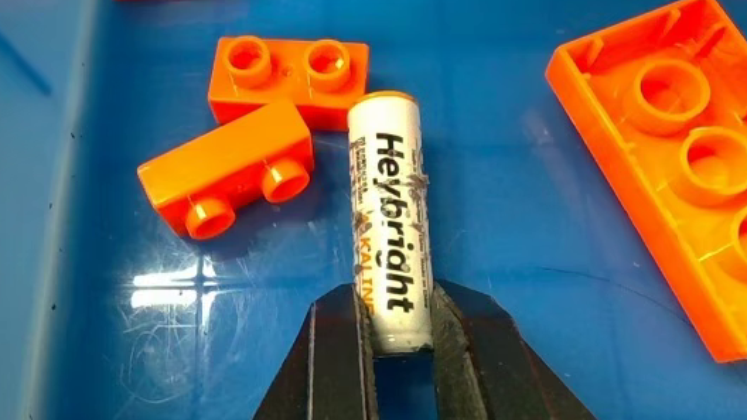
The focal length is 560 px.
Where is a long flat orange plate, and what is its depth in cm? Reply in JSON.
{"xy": [682, 156], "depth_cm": 10.2}
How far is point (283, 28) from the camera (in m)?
0.138
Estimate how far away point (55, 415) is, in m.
0.109
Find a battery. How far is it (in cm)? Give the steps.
Position in the image: (389, 222)
Endpoints: (385, 92), (396, 353)
Apparent size = √((396 − 385)² + (353 − 92)²) = 261 px
Actual size ≈ 4.9 cm
Distance from the camera = focal length × actual size / apparent size = 560 × 4.9 / 261 = 10.5 cm
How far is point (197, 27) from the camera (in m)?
0.139
